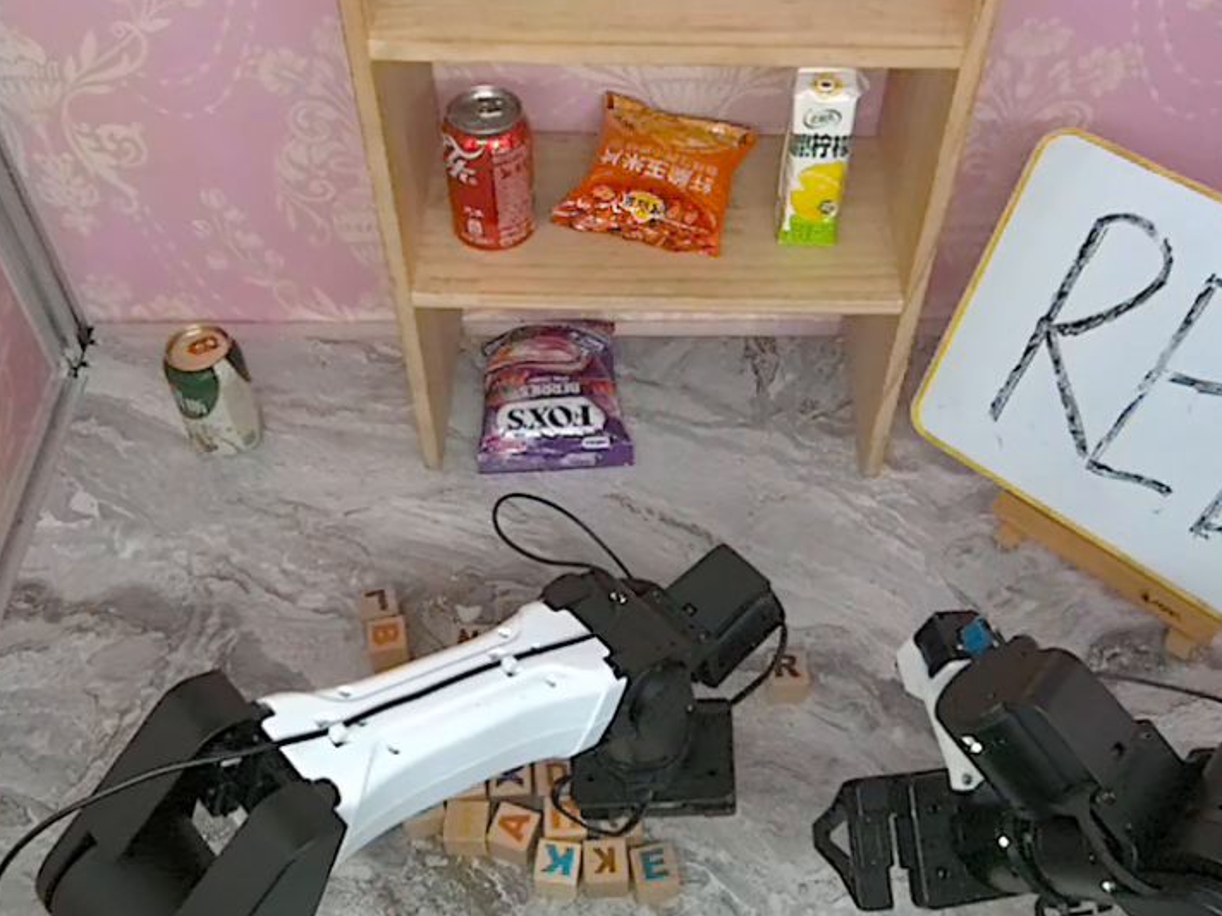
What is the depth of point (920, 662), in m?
0.698
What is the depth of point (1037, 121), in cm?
108.2
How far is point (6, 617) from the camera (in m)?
1.038
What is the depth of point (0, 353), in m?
1.162
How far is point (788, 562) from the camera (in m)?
1.066
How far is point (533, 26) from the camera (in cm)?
81.1
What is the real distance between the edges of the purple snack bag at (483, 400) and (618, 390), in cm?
12.3
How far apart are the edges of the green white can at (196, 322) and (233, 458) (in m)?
0.121
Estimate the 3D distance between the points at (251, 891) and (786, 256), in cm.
66.6
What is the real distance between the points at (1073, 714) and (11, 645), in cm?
82.6
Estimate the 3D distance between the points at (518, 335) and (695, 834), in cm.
49.0
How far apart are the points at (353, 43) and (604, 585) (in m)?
0.383
